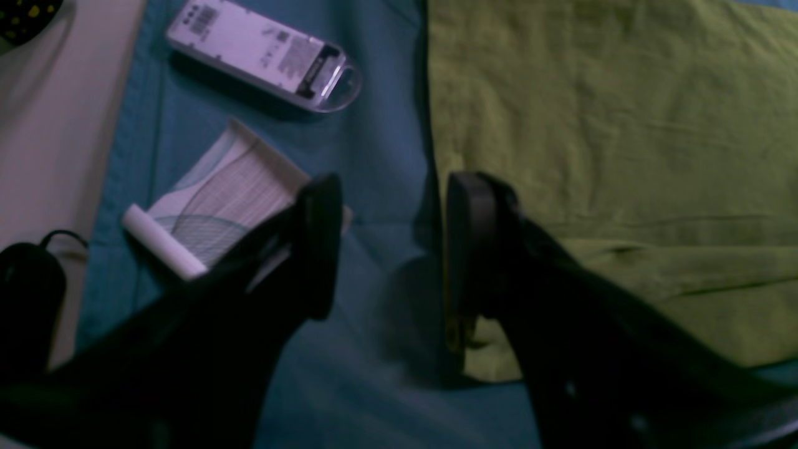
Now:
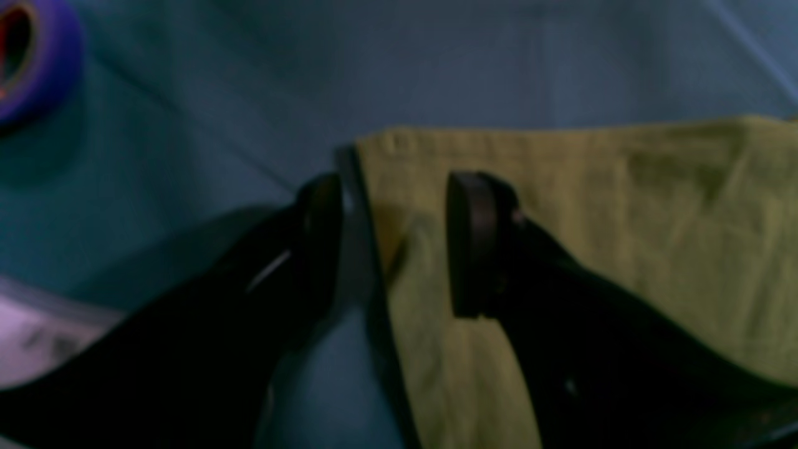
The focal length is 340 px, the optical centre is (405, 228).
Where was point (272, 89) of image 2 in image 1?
out of view
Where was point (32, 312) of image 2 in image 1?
[271, 21]
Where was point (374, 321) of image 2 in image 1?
[420, 72]
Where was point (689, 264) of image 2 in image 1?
[619, 76]
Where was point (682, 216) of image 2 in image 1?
[614, 49]
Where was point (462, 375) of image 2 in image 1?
[464, 108]
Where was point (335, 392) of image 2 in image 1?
[390, 102]
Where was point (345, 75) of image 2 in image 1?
out of view
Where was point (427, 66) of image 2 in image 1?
out of view
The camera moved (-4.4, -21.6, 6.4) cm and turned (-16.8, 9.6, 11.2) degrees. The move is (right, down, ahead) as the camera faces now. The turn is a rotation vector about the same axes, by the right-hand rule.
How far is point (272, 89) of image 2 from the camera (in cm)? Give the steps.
In image 1: out of view, so can't triangulate
Depth ~ 12.8 cm
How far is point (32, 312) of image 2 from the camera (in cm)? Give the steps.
In image 1: (271, 21)
Lens distortion: too large to triangulate
Depth ~ 11.0 cm
